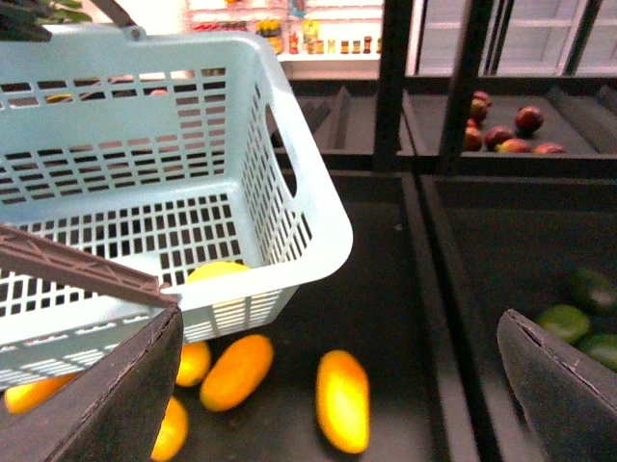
the depth at the point at [176, 65]? 378 mm
Along the viewing direction, how far away is the point at [558, 354]? 80 mm
What's the range from the camera to the mango seen at [342, 399]? 425 mm
Compute the depth of the point at [167, 332] in camera coordinates. 88 mm
